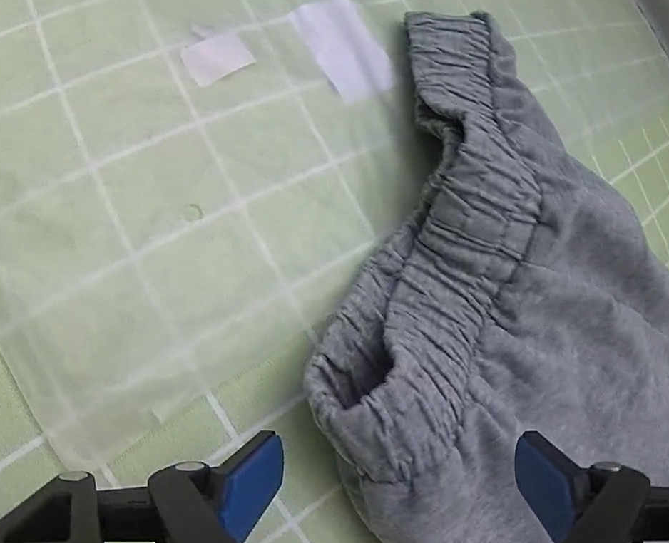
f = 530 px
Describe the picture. A gray garment with a gathered elastic waistband lies on a green surface with white grid lines, partly covered by a translucent sheet, with two gripper jaws at the bottom of the view.
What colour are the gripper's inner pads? The pads are dark blue.
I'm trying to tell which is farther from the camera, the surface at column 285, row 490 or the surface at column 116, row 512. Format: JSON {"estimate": "surface at column 285, row 490"}
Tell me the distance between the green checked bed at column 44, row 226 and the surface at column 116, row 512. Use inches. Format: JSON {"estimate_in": 4.9}
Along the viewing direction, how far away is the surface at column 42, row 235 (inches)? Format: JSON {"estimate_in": 6.8}
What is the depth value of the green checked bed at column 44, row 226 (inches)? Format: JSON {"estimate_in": 6.8}
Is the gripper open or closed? The gripper is open, with its two jaws wide apart.
